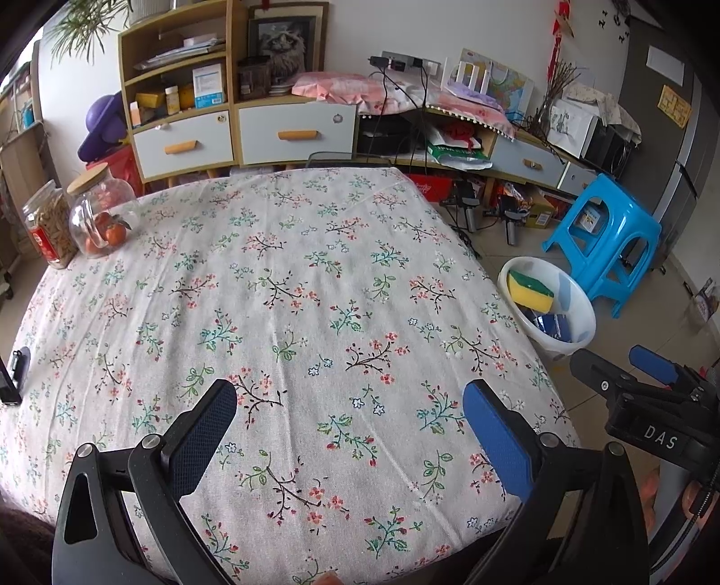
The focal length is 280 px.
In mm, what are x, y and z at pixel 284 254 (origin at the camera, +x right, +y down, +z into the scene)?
(-87, -61, 342)

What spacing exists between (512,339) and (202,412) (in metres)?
0.313

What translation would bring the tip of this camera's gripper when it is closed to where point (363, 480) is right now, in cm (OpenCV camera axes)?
(0.9, 10.4, 5.1)

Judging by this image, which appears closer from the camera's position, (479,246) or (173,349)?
(173,349)

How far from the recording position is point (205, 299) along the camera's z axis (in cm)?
28.5

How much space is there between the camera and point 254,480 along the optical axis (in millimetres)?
172

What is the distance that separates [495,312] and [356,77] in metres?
0.991

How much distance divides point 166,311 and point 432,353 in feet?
0.967

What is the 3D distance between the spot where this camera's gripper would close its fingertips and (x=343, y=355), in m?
0.127

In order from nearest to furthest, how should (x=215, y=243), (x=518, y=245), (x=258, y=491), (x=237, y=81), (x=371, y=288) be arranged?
(x=258, y=491) → (x=371, y=288) → (x=215, y=243) → (x=237, y=81) → (x=518, y=245)

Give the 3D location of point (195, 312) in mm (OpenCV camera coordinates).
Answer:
(-175, 11, 271)

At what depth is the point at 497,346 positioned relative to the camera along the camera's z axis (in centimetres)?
27.4

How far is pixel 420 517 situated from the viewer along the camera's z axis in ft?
0.527

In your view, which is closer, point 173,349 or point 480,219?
point 173,349

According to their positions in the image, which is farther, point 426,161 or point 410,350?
point 426,161

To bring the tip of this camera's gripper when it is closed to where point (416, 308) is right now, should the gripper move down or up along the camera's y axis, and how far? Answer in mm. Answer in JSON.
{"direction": "up", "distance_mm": 27}

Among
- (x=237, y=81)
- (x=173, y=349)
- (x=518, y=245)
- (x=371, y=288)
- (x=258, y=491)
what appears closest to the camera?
(x=258, y=491)

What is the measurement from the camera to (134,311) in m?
0.257

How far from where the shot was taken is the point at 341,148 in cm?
84.6

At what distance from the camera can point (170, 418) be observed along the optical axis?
0.191 m

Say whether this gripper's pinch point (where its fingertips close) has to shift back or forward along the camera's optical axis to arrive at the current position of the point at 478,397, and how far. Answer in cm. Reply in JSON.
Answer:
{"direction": "back", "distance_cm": 3.7}

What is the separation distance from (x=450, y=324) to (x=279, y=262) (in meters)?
0.216

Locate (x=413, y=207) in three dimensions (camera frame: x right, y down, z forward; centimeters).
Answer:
(10.5, -16.2, 44.5)

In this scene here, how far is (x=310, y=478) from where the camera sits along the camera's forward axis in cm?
17.9

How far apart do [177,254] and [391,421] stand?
34.0cm

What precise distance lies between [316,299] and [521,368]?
241 millimetres

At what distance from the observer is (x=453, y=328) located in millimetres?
286
